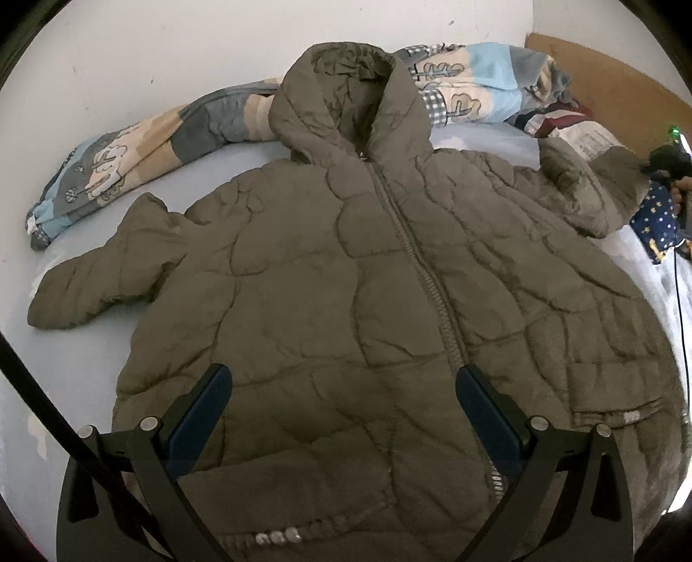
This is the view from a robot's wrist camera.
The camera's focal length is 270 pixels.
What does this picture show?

It shows a quilted hooded jacket laid flat with its sleeves out to the sides, patterned fabric bunched up behind it, and two dark gripper fingers at the bottom of the view.

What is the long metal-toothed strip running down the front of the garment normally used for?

It is a zipper, used to fasten and unfasten the front of the garment.

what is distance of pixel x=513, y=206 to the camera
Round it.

Looks like 25 centimetres.

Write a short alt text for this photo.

An olive-brown quilted jacket with a hood lies spread out on a pale sheet, with dark gripper fingers in the foreground.

